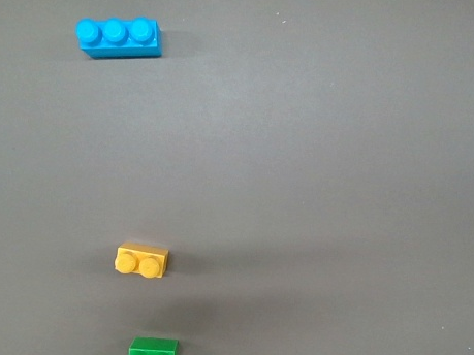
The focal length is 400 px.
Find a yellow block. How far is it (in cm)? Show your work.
Location: (135, 259)
Edge pixels: (117, 256), (165, 265)
Span in pixels = √((165 − 117)² + (265 − 256)²) = 49 px
Real span ≈ 6.3 cm
Distance = focal length × real span / span in pixels = 400 × 6.3 / 49 = 51.4 cm
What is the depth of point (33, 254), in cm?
56.4
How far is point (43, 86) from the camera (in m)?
0.53
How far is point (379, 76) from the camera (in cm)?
52.6
